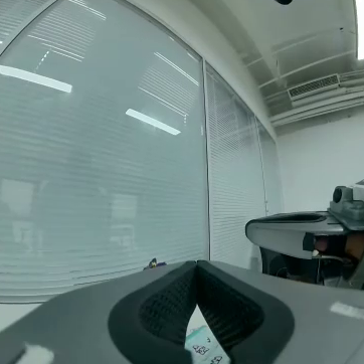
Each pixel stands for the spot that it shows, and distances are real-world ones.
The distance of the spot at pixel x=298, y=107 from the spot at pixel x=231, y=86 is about five feet.
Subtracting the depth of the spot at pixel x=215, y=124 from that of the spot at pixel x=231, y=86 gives one foot.
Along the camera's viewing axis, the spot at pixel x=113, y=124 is two feet out.
